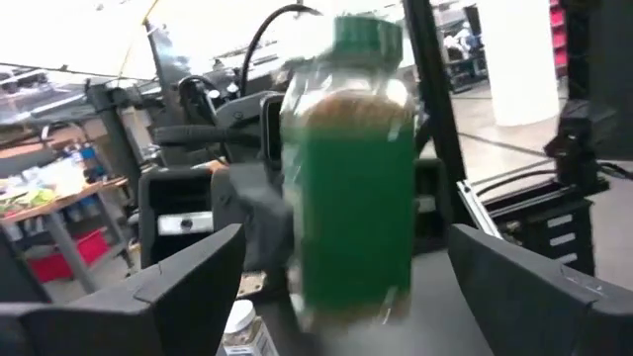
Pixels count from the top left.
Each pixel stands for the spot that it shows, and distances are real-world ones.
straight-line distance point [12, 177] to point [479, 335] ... 3059 millimetres
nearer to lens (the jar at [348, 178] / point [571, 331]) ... Point [571, 331]
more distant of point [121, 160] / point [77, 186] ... Point [77, 186]
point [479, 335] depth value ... 383 millimetres
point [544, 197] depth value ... 604 millimetres
